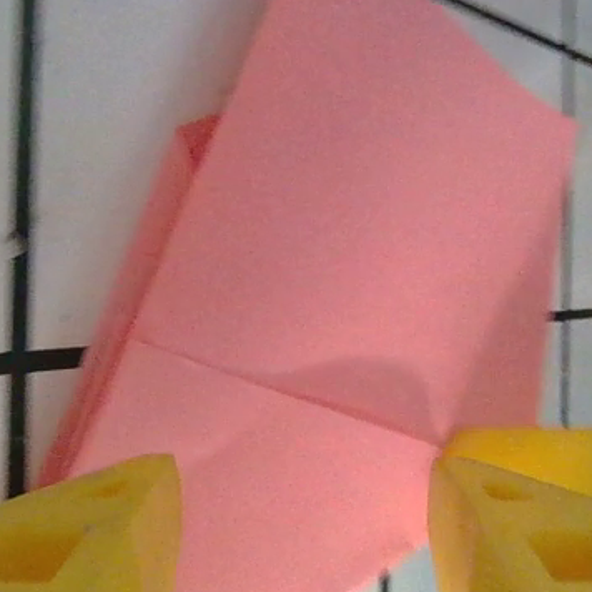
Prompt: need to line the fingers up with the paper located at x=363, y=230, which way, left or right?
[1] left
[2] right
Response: [2]

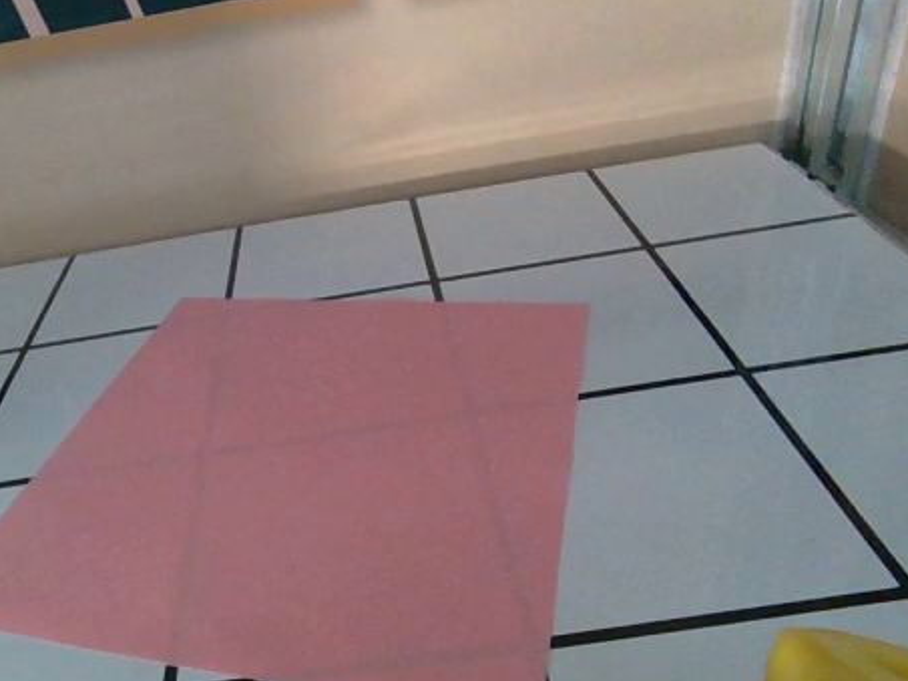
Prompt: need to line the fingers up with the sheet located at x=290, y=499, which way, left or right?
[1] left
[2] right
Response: [1]

